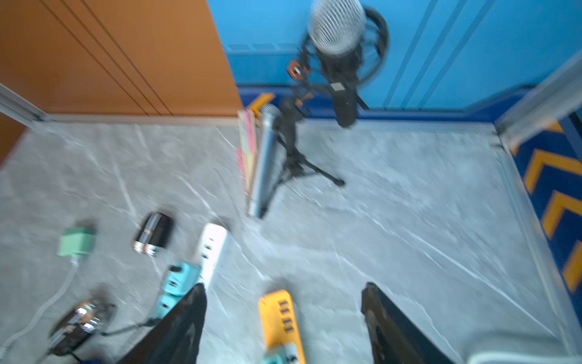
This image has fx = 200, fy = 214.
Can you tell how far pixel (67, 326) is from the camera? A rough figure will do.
~31 cm
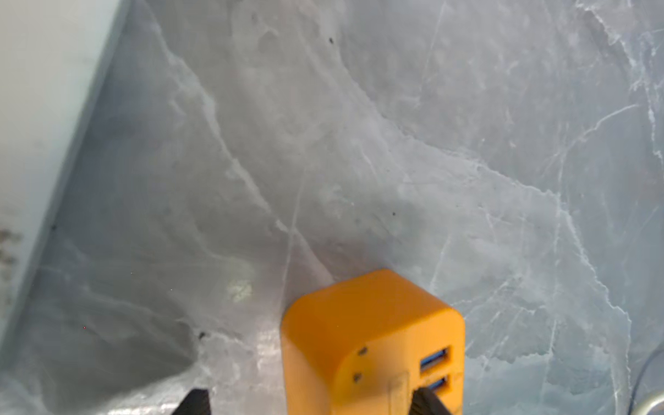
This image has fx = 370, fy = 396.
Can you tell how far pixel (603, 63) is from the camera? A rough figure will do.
~19 cm
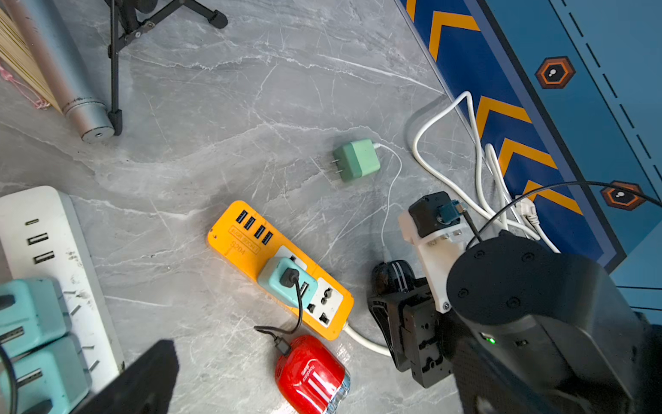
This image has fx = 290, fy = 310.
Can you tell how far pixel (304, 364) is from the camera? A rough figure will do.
~28 cm
